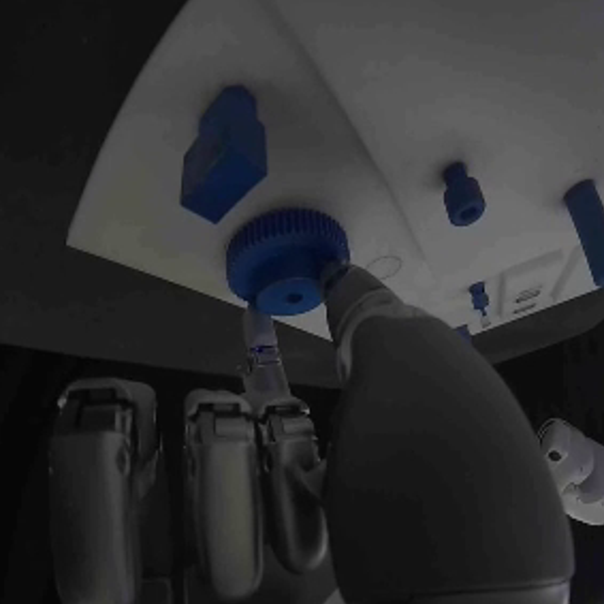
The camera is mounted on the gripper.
**Is there a knob in this image? True or false?**
true

**Please verify whether the lens is less than 4 centimeters from the surface at (x=122, y=156). True or false?**
false

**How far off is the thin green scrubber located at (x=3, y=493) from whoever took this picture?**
No thin green scrubber in view, so I can't say.

**Tell me how far into the scene the surface at (x=489, y=182) sits, measured from the camera.**
Around 9.4 centimeters.

